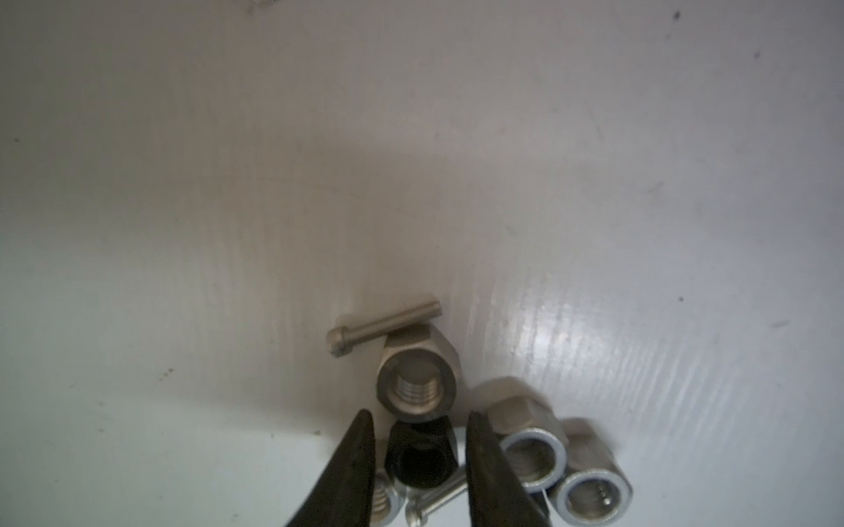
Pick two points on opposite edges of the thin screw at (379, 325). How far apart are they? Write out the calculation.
Physical span ≈ 3.6 cm
Edges: (328, 346), (438, 301)
Apparent span = √((438 − 328)² + (346 − 301)²) = 119 px
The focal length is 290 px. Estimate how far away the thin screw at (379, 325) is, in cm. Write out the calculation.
Depth = focal length × physical span / apparent span = 290 × 3.6 / 119 = 8.8 cm
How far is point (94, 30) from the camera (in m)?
0.074
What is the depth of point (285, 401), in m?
0.102
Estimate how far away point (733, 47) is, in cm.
6.8
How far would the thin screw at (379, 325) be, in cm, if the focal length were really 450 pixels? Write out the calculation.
Depth = focal length × physical span / apparent span = 450 × 3.6 / 119 = 13.6 cm
